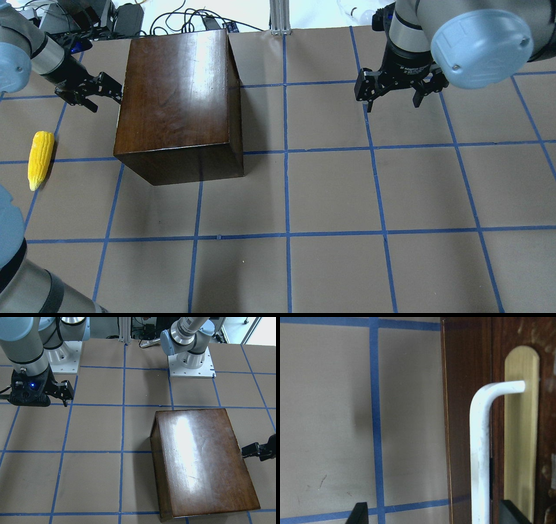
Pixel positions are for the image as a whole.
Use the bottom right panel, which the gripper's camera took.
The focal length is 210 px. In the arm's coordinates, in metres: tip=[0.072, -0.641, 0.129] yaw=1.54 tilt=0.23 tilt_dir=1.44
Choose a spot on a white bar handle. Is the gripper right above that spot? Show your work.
White bar handle: at (481, 465)
Spot straight below the gripper: (402, 458)
Gap right in the image ≈ 0.025 m
Gap up in the image ≈ 0.037 m (measured in the arm's xy plane; from this camera angle, the point appears below the landing spot)
Image right, in the arm's axes = (cos(yaw), sin(yaw)) = (cos(1.54), sin(1.54)) = (0.031, 1.000)
Image up, in the arm's axes = (-sin(yaw), cos(yaw)) = (-1.000, 0.031)
Move = gap right · image right + gap up · image up = 0.025 · (0.031, 1.000) + 0.037 · (-1.000, 0.031) = (-0.036, 0.026) m
Target = tip + move = (0.072, -0.641) + (-0.036, 0.026) = (0.036, -0.615) m
Length of the move = √((-0.036)² + 0.026²) = 0.044 m
Lined up (within 0.02 m)? 0.044 ≥ 0.02, so no
